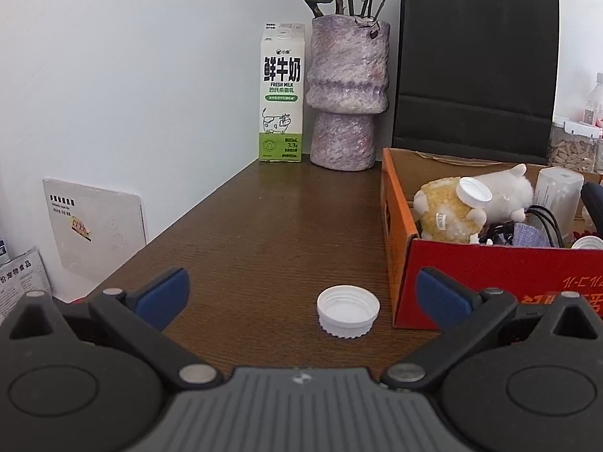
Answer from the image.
1. If the camera turned away from the white cap at (x=474, y=193) by mistake, from which edge of the view would the white cap at (x=474, y=193) leave, right or left?
right
2. Suppose a half-photo thumbnail must exclude the tall black paper bag at (x=476, y=46). Which half, right or left, should it show?
left
3. If the image were mirrored left to right before planning, on which side, right or left, would the tall black paper bag at (x=476, y=46) appear?
left
4. After rotating the image 360 degrees, does the white cap at (x=474, y=193) appear to the left of the mottled purple vase at (x=347, y=77)?
no
